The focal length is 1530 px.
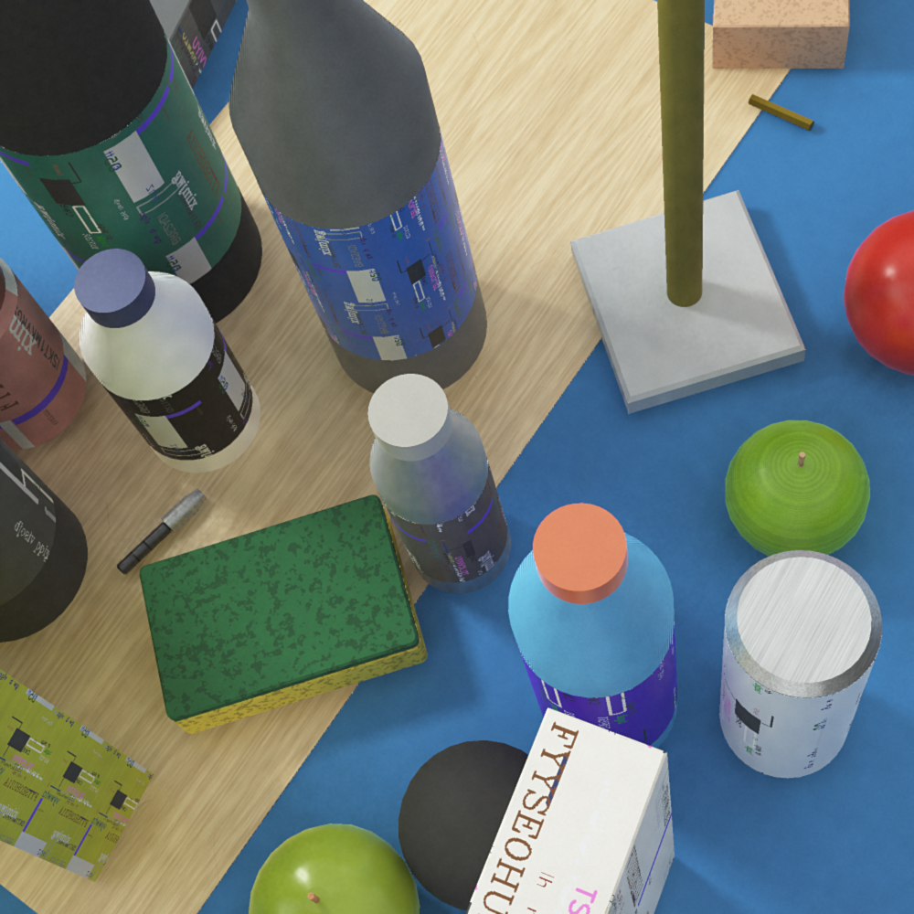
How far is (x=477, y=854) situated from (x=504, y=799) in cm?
2.3

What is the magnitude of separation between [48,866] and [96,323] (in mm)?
236

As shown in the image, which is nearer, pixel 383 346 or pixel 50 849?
pixel 50 849

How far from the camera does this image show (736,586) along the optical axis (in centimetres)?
53.5

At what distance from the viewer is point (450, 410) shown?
1.878 feet

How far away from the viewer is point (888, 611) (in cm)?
65.7

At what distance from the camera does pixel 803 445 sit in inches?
24.97

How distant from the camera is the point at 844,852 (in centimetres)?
61.9

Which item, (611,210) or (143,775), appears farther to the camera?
(611,210)

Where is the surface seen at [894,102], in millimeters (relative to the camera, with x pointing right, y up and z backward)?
(217, 176, -761)

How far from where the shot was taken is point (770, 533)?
0.636 metres

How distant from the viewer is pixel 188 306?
2.131 feet

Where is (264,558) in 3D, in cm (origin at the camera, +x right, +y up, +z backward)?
(-8.5, -4.5, -67.5)

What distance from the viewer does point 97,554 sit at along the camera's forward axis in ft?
2.362

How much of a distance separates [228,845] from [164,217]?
0.904ft

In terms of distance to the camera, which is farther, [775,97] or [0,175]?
[0,175]

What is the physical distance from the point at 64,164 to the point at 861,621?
363 mm
